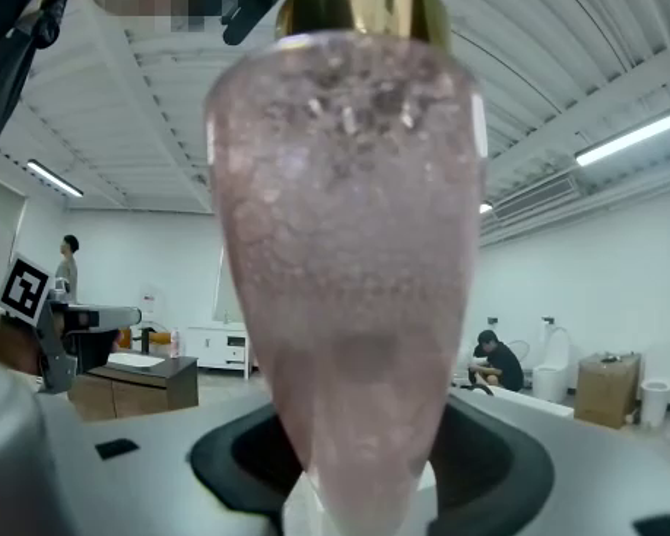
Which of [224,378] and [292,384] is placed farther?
[224,378]

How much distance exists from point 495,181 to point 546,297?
1932 mm

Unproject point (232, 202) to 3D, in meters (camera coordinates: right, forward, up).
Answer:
(-0.048, 0.098, 0.030)

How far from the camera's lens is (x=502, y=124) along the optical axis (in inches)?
59.96

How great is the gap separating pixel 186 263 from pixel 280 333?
455.1 centimetres

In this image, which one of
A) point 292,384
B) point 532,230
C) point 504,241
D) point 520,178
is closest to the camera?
point 292,384

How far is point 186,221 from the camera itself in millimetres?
3872

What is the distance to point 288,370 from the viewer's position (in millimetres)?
90

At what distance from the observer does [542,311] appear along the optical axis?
8.042 feet

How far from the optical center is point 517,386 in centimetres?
183.7

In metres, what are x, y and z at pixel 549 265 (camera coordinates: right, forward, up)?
(3.213, 2.411, 0.097)

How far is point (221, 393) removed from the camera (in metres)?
2.494

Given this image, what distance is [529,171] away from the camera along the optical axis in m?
1.985

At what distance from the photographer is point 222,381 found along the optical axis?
2.880 meters

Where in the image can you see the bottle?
(349, 250)

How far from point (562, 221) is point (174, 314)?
6.495 meters

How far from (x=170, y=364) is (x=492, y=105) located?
10.270 ft

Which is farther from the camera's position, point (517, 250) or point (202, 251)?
point (202, 251)
